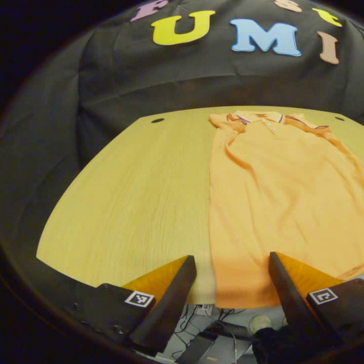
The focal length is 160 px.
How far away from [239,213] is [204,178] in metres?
0.103

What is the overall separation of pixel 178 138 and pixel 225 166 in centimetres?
22.6

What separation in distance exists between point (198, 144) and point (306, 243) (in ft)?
1.117

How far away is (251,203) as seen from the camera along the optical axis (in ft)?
0.664

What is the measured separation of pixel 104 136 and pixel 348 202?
3.845 feet

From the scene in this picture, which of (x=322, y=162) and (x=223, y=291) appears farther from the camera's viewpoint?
(x=322, y=162)

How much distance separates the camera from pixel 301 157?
257 millimetres

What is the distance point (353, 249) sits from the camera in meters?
0.093

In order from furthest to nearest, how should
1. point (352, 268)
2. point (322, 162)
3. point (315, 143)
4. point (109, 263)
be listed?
point (315, 143), point (322, 162), point (109, 263), point (352, 268)

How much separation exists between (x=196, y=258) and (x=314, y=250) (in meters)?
0.137

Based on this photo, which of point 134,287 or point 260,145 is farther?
point 260,145

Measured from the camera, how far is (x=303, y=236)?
138 millimetres

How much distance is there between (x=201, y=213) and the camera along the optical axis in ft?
0.703

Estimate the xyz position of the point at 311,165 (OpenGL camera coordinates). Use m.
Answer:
(0.236, 0.037, -0.229)

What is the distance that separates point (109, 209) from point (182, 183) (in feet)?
0.463

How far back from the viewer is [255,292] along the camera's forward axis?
0.108m

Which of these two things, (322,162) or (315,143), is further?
(315,143)

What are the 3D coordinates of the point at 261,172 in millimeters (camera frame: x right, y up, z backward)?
(131, 19, -247)

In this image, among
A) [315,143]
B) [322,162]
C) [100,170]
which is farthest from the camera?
[100,170]

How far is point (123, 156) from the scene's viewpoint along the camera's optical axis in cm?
44.0

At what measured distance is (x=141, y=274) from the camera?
0.160 meters

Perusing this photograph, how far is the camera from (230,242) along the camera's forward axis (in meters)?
0.165

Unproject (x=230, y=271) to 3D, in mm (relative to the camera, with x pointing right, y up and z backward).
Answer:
(43, -104, -137)
